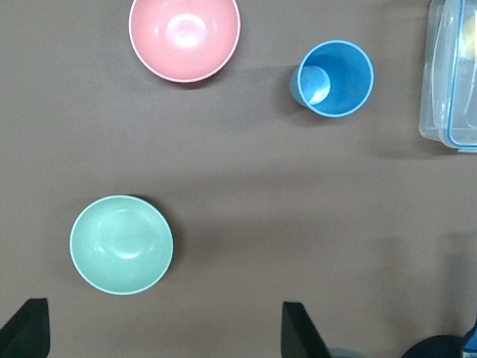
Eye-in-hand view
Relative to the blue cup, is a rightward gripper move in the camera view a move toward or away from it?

toward

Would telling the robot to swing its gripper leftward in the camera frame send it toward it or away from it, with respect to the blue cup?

away from it

